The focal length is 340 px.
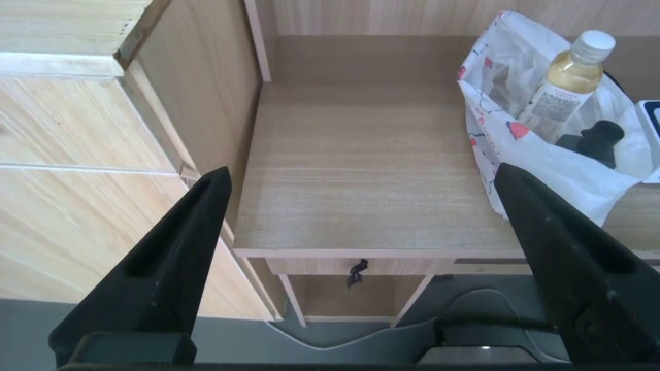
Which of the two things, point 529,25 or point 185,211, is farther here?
point 529,25

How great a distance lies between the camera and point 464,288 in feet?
3.73

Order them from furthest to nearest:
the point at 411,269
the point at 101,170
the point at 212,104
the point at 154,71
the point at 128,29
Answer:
the point at 411,269
the point at 212,104
the point at 101,170
the point at 154,71
the point at 128,29

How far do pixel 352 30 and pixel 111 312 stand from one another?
2.326 feet

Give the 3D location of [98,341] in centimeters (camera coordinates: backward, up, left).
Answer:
(-6.5, -2.8, 4.5)

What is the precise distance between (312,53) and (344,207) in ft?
1.15

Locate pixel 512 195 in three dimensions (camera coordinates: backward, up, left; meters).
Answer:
(-0.121, -0.001, -0.064)

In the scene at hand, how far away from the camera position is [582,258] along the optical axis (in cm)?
8.5

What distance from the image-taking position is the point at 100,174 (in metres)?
0.38

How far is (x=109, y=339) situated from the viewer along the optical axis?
6.5 cm

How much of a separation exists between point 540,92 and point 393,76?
0.25 metres

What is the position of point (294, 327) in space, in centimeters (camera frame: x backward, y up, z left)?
(-106.2, -41.7, 11.7)

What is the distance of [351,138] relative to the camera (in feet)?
1.78

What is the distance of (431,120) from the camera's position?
568 millimetres

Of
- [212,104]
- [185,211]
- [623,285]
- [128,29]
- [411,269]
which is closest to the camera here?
[623,285]

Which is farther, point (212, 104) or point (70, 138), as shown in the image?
point (212, 104)

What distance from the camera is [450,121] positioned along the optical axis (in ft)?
1.86

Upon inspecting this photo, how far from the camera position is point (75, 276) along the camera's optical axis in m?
0.71

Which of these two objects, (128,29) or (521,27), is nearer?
(128,29)

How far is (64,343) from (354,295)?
38.79 inches

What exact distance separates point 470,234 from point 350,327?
2.369 ft

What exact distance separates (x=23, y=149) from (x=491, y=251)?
55.0 cm

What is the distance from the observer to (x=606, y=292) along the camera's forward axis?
0.250 feet
